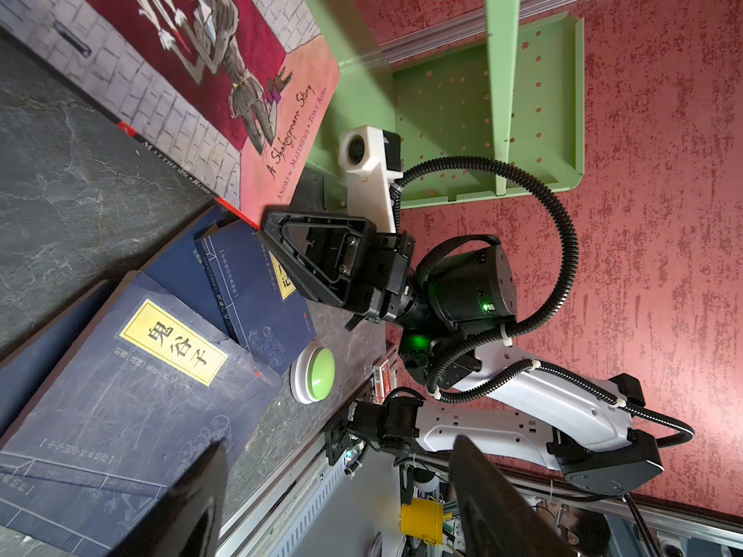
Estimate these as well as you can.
**Question:** To line the hand up with the top book near [214, 78], how far left or right, and how far up or down? No need to be exact.
**Answer:** Move the gripper 66 millimeters to the left and 101 millimeters up.

**Question:** how much sideways and how much vertical for the gripper to target the cover near [81, 519]
No need to be exact.
**Answer:** Move the gripper 177 millimeters to the left and 148 millimeters down.

**Question:** What lateral offset separates the yellow label near [153, 329] from the gripper's fingertips? No need to be exact.
**Answer:** It's 144 millimeters to the left.

**Question:** Forward gap along the approach axis between gripper tips and the top book near [214, 78]? No need to be exact.
**Answer:** Around 129 millimeters forward.

